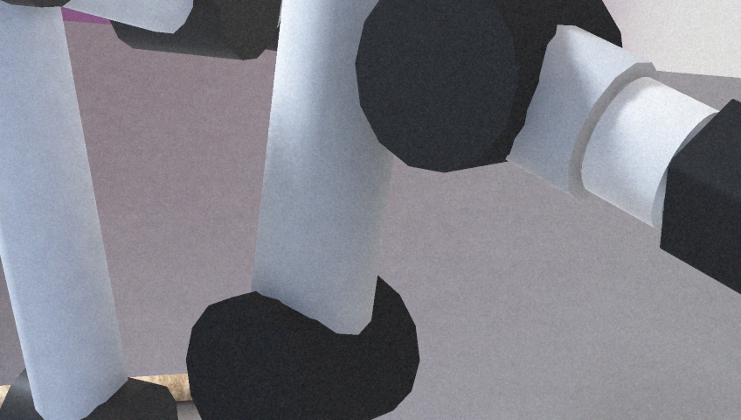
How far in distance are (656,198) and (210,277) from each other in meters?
1.091

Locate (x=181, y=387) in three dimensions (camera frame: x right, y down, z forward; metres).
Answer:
(-0.174, 0.163, 1.105)

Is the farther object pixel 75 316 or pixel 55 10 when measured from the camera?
pixel 75 316

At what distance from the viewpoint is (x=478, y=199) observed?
6.972ft

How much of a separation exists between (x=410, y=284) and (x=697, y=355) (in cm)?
38.6

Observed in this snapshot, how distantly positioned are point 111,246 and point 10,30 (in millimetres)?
1085

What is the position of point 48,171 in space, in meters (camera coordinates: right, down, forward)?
(-0.170, -0.020, 0.634)

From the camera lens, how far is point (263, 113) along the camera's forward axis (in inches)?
119.60

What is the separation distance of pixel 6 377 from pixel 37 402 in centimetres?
47.0

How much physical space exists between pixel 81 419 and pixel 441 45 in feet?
1.083

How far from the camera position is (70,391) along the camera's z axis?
693 mm

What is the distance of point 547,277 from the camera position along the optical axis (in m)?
1.633

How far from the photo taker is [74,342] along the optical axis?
0.680m

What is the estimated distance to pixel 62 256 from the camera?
2.154ft

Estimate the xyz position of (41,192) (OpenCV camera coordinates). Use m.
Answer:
(-0.174, -0.009, 0.636)

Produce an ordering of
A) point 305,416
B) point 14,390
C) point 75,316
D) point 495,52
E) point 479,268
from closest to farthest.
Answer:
point 495,52 < point 305,416 < point 75,316 < point 14,390 < point 479,268

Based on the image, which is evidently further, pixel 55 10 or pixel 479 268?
pixel 479 268

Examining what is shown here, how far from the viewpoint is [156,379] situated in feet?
3.617

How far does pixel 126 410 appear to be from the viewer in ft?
2.303

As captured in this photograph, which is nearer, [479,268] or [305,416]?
[305,416]

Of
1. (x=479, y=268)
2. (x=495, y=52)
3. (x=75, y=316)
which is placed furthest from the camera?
(x=479, y=268)

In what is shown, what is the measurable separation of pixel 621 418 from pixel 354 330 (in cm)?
57.6

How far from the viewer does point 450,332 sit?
137.3 cm
